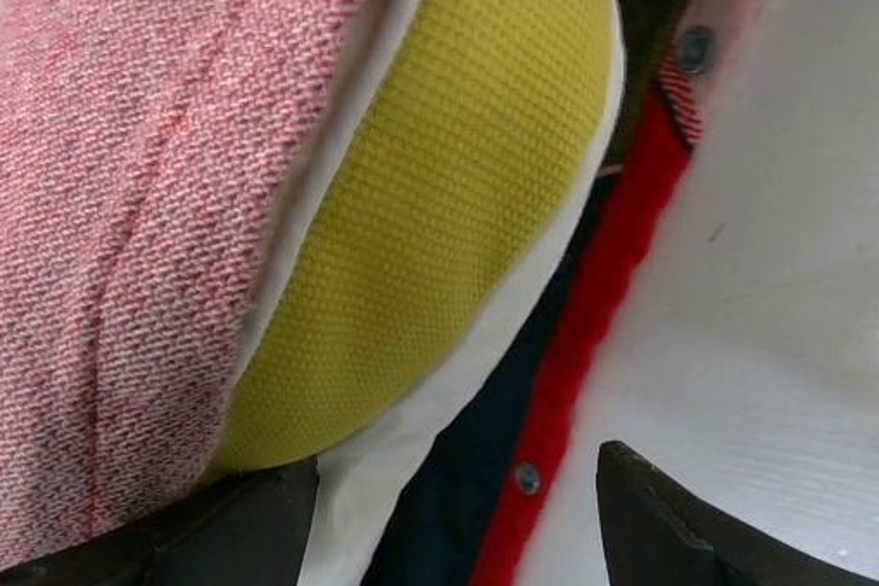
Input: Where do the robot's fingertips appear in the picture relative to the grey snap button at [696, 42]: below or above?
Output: below
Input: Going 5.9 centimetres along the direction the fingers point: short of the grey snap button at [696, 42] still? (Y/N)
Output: Y
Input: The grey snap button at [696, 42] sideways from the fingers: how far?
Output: right 6.3 centimetres
